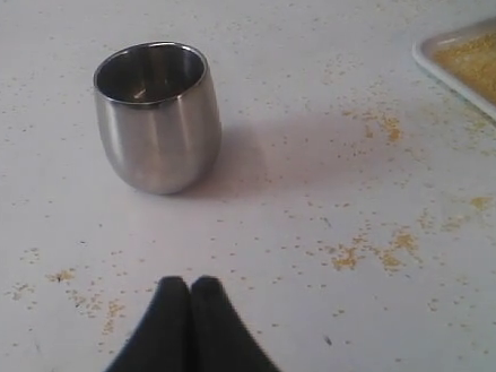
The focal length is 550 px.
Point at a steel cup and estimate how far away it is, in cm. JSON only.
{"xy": [157, 115], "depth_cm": 30.4}
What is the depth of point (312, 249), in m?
0.307
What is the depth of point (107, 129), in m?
0.329
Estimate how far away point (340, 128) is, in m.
0.383
